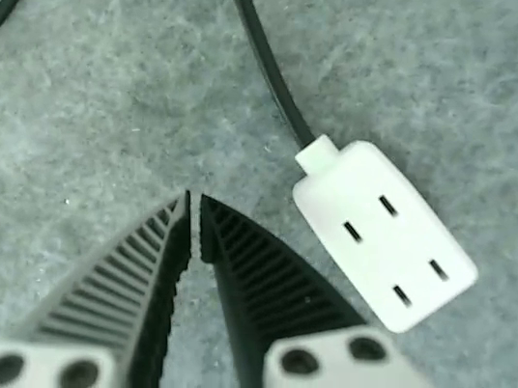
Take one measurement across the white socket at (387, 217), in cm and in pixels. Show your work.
Real size: about 3.0 cm
Opposite edges: (334, 259), (419, 193)
Size in pixels = sqrt((419 - 334)^2 + (259 - 193)^2) = 108 px
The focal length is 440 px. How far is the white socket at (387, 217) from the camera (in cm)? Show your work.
Distance from the camera = focal length * real size / size in pixels = 440 * 3.0 / 108 = 12.2 cm
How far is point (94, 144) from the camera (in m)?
0.147
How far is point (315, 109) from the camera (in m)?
0.144
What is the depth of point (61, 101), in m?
0.147
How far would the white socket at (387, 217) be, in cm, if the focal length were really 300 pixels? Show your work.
Distance from the camera = focal length * real size / size in pixels = 300 * 3.0 / 108 = 8.3 cm
